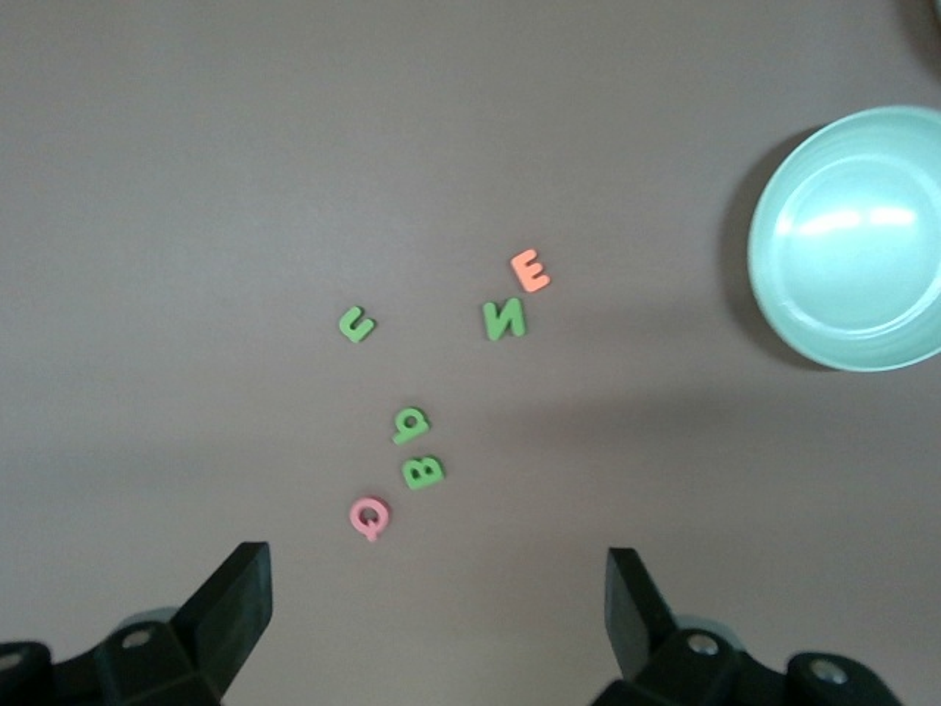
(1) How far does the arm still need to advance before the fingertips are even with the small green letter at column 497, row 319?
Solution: Approximately 31.2 centimeters
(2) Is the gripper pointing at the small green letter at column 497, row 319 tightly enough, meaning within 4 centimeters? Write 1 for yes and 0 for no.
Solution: 0
